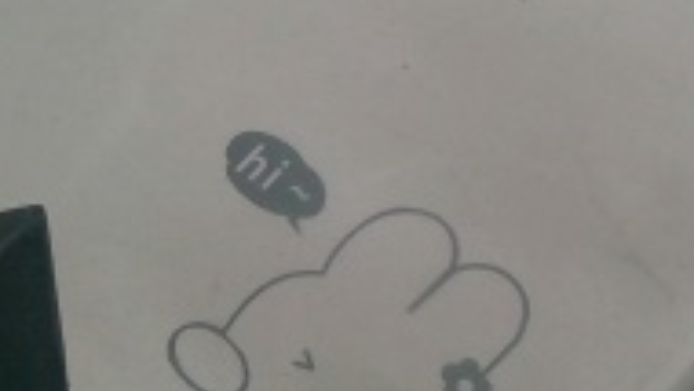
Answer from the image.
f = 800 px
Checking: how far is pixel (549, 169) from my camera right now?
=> 20.4 centimetres
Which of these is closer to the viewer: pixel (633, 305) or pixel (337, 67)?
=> Pixel (633, 305)
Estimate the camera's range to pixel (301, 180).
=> 20.6 centimetres
